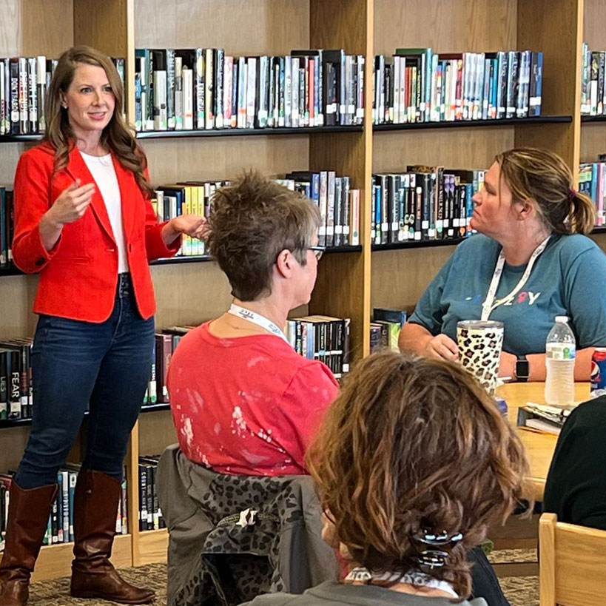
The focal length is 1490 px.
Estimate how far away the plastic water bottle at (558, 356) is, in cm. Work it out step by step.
Opposite edges: (561, 316), (559, 407)
True size ≈ 19.4 cm
Size in the image = √((561 - 559)² + (407 - 316)²) = 91 px
Depth = focal length × true size / size in the image = 1490 × 19.4 / 91 = 317.6 cm
